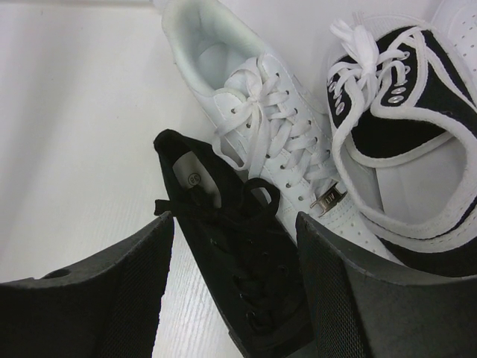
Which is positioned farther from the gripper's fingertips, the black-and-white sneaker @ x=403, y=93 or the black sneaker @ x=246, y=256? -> the black-and-white sneaker
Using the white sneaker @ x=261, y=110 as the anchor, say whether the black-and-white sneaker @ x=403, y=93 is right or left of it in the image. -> right
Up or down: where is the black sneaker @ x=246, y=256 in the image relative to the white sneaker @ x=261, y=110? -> down
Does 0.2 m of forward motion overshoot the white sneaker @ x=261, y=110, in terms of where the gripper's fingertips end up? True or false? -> true
